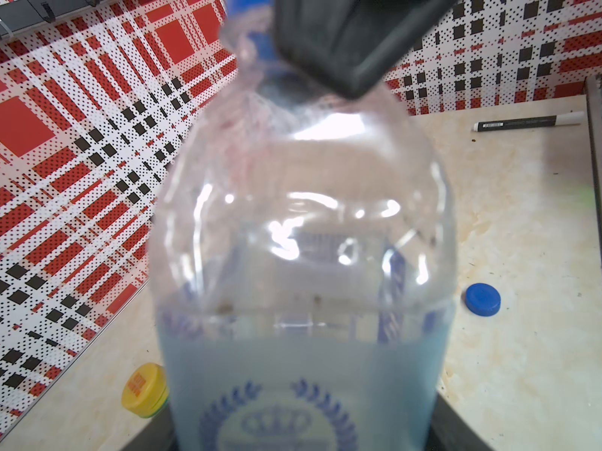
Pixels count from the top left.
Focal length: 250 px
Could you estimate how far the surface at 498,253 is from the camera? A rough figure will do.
32 cm.
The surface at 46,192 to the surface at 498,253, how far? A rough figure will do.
75 cm.
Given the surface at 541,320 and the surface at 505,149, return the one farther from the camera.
The surface at 505,149.
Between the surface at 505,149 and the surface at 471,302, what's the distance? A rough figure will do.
29 cm.
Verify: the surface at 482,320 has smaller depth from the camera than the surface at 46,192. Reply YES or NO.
YES.
